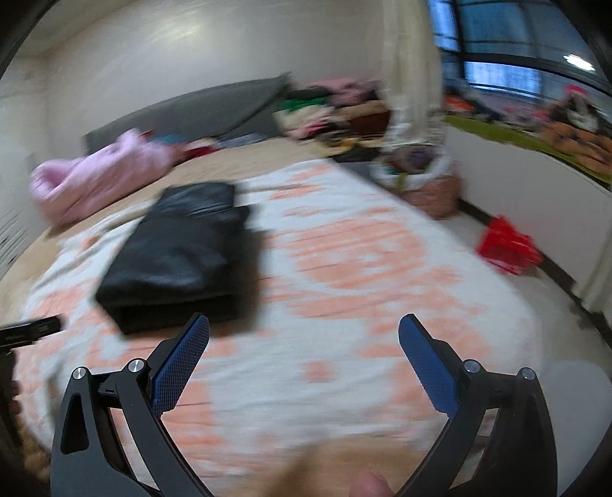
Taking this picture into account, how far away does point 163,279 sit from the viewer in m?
0.222

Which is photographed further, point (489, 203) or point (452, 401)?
point (489, 203)

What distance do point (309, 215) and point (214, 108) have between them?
1.873 meters

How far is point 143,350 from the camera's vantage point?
21.8cm

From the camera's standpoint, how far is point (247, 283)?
0.313 m

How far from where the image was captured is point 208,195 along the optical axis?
0.358 metres

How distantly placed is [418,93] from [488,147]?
0.617 m

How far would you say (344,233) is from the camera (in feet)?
1.308

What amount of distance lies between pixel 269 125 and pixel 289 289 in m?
1.955

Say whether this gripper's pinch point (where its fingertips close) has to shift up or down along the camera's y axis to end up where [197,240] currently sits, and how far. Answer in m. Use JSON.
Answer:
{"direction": "up", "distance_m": 0.048}

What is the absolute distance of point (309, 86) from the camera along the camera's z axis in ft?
5.377

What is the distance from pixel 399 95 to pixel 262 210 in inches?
67.04

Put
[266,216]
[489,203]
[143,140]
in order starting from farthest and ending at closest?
1. [489,203]
2. [143,140]
3. [266,216]

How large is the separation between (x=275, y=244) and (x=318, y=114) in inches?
57.91

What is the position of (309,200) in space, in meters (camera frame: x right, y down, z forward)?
(0.012, -0.116, 0.537)

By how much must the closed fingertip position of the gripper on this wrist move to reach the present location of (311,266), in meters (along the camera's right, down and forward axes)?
(0.009, -0.014, 0.200)

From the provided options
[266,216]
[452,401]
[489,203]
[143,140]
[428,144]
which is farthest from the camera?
[428,144]

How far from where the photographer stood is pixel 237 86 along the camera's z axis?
1675mm

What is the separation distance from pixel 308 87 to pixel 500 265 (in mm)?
1914

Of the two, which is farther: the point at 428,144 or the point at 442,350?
the point at 428,144

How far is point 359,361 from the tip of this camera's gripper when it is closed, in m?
0.117

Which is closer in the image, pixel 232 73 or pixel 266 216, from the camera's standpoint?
pixel 266 216

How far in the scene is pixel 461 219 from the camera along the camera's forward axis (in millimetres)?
1364

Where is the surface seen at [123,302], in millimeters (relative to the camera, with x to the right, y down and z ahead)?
(-225, 65, 221)

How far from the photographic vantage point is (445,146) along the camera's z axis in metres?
1.396

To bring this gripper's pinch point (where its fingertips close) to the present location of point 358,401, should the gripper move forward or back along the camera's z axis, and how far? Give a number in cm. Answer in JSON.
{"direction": "forward", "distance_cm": 4.1}

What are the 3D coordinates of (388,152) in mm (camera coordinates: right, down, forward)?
(600, -703, 1495)
